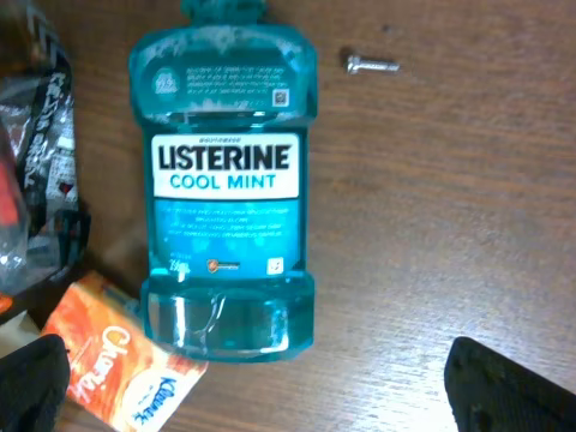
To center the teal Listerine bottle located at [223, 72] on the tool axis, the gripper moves 0.4 in to the left and 2.3 in up.
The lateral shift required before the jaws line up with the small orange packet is 2.2 in to the left.
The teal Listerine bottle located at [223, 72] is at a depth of 5.4 in.
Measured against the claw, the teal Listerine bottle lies left.
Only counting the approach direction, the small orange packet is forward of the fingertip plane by 2.3 in.
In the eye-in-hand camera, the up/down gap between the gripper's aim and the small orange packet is 2.9 in down.
